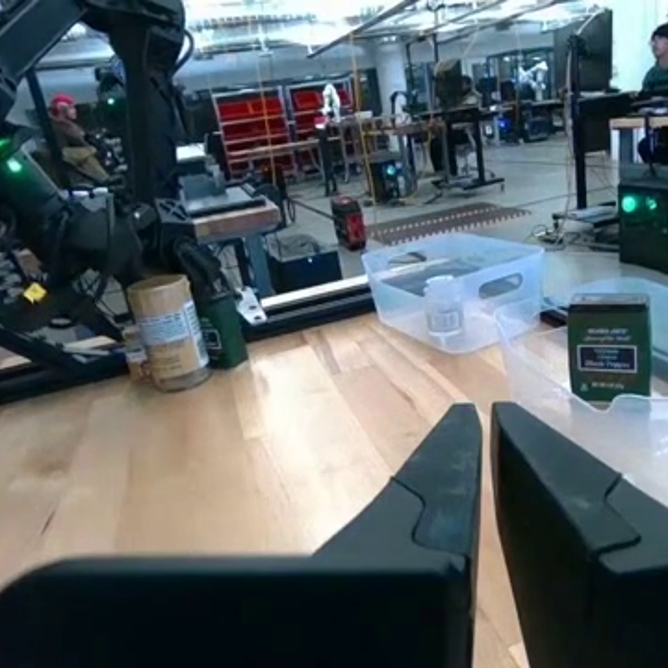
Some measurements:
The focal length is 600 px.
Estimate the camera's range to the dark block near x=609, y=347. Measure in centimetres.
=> 45.3 centimetres
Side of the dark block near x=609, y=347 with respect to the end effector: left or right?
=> right
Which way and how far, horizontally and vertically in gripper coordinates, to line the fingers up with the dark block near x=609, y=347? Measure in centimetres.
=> right 13.3 centimetres / down 11.0 centimetres
